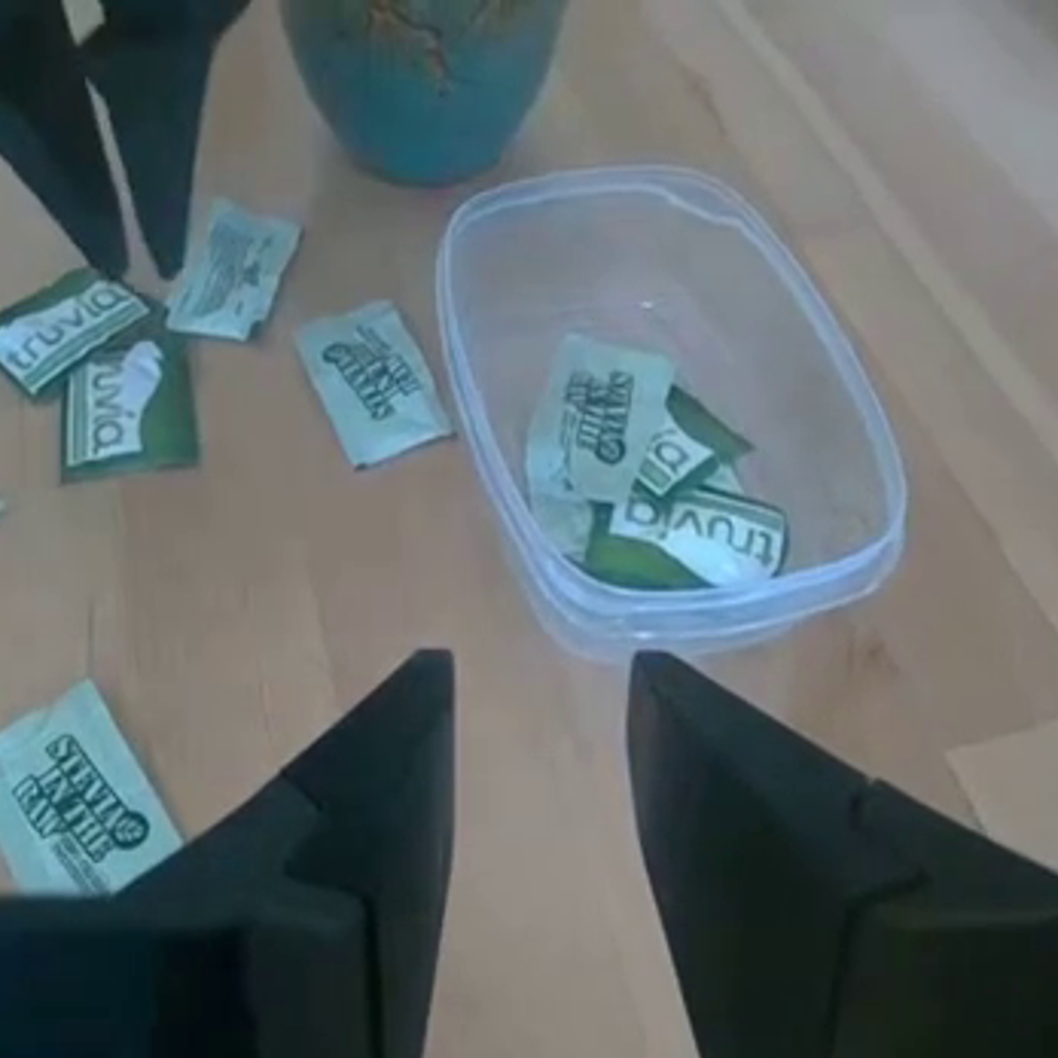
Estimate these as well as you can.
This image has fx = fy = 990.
check: width of the pale packet at x=367, y=364 < 1 centimetre? Format: JSON -> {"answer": false}
